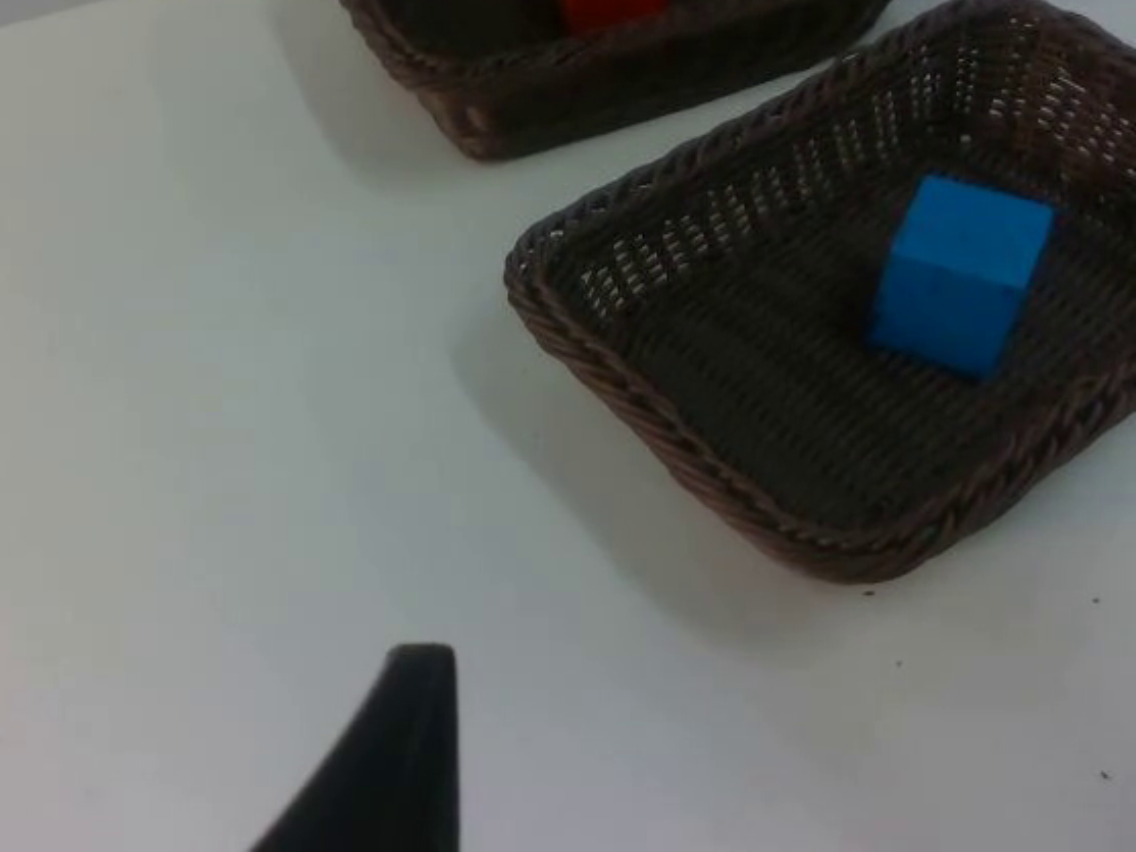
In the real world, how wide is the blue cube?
4.9 centimetres
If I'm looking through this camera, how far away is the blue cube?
45.9 centimetres
